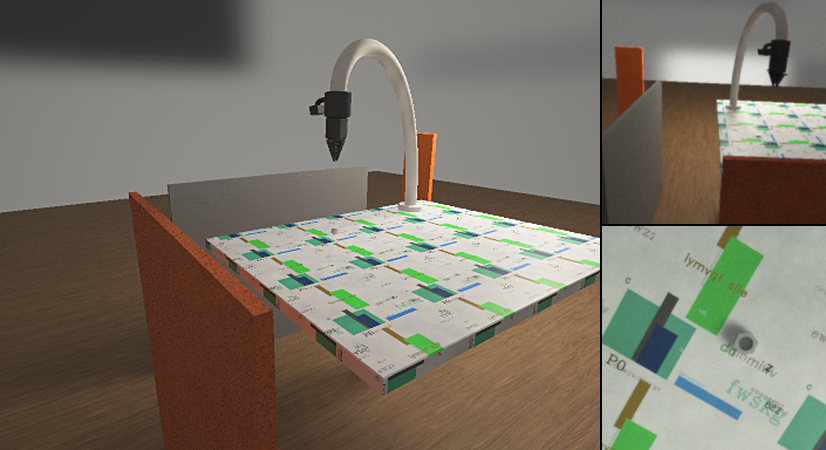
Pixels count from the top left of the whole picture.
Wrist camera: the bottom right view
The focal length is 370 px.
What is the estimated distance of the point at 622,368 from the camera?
0.343 m

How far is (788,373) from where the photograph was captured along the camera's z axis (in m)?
0.347

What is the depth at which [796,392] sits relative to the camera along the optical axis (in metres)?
0.349

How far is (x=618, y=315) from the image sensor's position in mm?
338

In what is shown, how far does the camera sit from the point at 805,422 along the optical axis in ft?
1.154

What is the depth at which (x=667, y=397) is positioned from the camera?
1.137 feet

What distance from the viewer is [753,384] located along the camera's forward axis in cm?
34.7

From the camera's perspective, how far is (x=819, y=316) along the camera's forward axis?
0.342m
